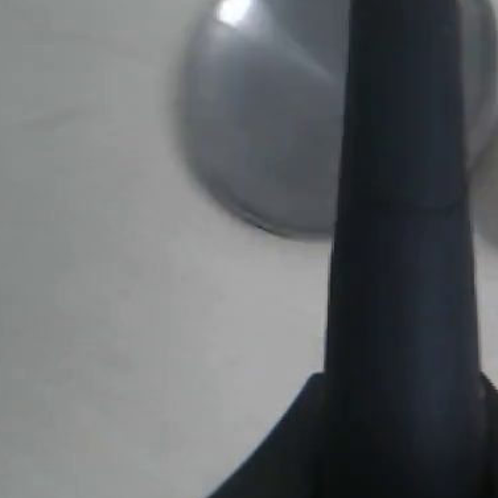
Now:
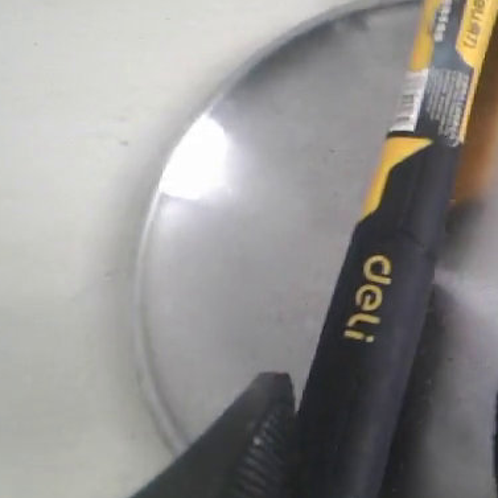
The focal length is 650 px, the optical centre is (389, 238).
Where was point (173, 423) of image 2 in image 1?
[209, 160]
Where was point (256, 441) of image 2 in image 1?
on the gripper
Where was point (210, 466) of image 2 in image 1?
on the gripper
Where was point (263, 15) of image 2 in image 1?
out of view
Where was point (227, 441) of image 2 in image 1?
on the gripper
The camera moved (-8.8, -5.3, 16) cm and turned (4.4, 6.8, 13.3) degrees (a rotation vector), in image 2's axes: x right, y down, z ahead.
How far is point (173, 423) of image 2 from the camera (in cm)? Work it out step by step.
Match in image 1: (209, 160)
Lens distortion: small
Without the rotation = (209, 160) rotated by (-4.4, -6.8, -13.3) degrees = (116, 262)
Shift in y = 262 - 423 = -161 px
Pixels from centre = 262 - 238 = 24 px
Depth = (focal length * move down - pixels from centre * move ahead) / shift = (650 * (-5.3) - 24 * 16) / (-161) = (-3445 - 384) / (-161) = -3829 / (-161) = 23.8 cm
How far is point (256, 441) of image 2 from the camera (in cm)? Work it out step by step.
Match in image 1: it moves with the camera, so can't triangulate
Estimated depth ≈ 9.1 cm
